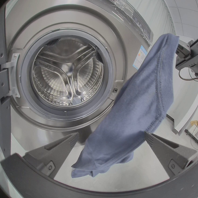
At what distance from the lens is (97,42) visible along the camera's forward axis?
0.571 ft

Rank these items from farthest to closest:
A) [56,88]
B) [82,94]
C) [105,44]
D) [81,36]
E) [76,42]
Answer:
[82,94], [56,88], [76,42], [105,44], [81,36]

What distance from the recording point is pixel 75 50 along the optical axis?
0.391 meters

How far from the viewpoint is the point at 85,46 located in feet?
1.310

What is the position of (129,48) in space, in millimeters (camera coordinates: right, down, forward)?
(111, -198, 220)

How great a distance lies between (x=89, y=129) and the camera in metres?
0.381

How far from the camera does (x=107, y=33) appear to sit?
17.1 centimetres

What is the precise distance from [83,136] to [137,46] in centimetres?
54.7

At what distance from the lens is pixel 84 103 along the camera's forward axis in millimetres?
354

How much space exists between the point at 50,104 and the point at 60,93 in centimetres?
21.8

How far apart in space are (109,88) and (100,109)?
0.378 feet

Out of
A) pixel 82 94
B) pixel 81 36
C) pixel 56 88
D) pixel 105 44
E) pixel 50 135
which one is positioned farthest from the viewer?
pixel 82 94

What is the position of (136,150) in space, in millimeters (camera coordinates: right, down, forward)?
(349, 510, 522)

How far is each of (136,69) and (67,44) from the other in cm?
43.0

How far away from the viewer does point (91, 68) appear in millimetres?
531

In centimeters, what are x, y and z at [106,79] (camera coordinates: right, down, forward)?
(3.0, -7.9, 27.5)

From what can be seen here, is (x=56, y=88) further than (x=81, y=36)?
Yes

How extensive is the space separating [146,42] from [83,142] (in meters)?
0.682

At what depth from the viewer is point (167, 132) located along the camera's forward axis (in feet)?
2.994

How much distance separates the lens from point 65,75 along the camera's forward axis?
0.449 m

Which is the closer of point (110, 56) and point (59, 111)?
point (110, 56)

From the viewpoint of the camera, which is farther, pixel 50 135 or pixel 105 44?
pixel 50 135

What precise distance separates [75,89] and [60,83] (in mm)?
124
